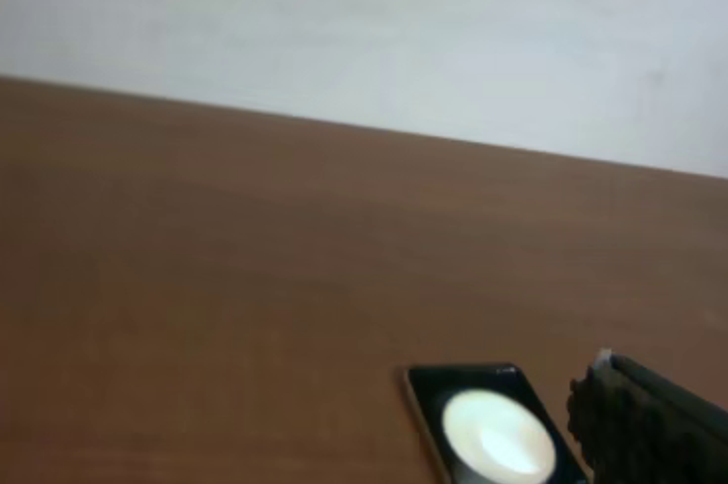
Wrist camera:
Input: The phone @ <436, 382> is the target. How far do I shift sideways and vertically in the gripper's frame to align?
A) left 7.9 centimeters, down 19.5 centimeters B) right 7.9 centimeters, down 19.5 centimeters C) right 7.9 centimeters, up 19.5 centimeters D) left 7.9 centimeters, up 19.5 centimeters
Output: B
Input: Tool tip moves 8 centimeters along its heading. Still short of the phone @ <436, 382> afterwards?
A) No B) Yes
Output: B
